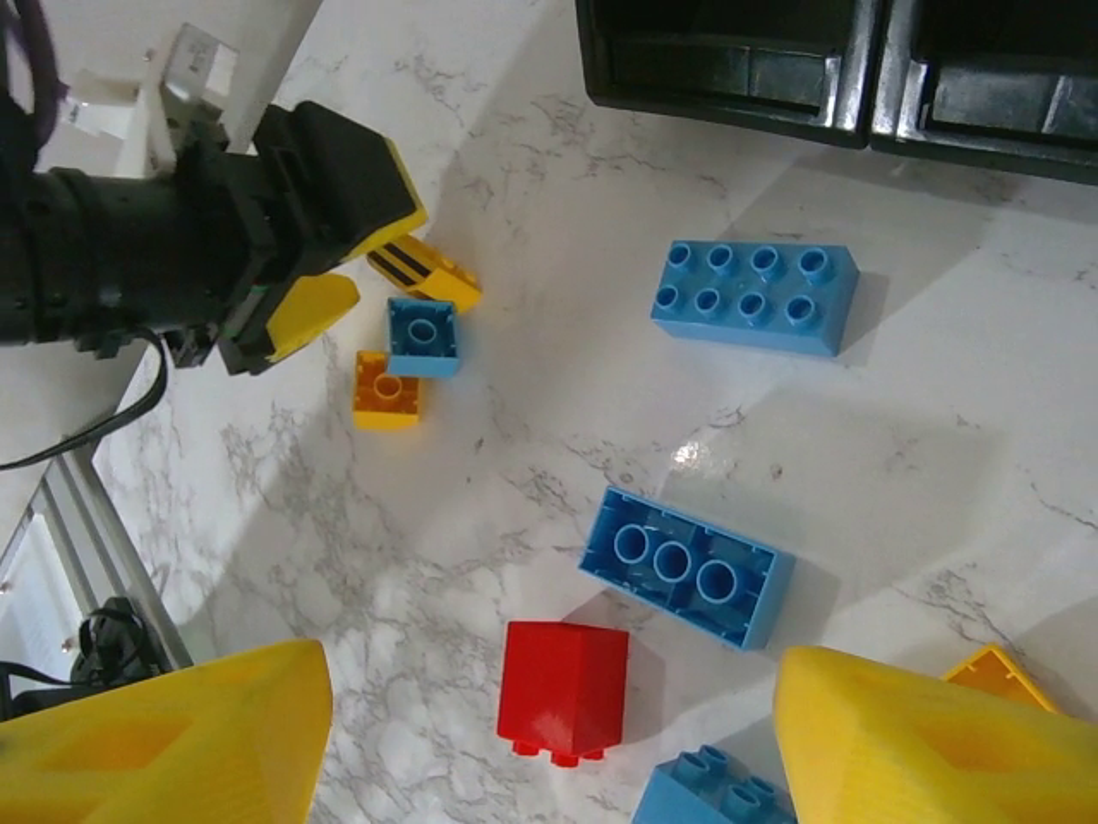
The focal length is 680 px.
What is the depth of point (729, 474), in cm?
23.6
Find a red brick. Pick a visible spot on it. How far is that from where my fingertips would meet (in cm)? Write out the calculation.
Where the fingertips would meet: pixel (553, 678), depth ≈ 9.3 cm
Red brick: pixel (563, 685), depth ≈ 21.8 cm
Ahead = object depth - fingertip depth = 21.8 - 9.3 = 12.5 cm
Right of the fingertips ≈ 0.4 cm
Down from the fingertips ≈ 5.1 cm
Total distance = sqrt(ahead^2 + right^2 + down^2) = sqrt(12.5^2 + 0.4^2 + 5.1^2) = 13.5 cm
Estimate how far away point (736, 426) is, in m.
0.24
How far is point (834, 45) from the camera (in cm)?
20.1
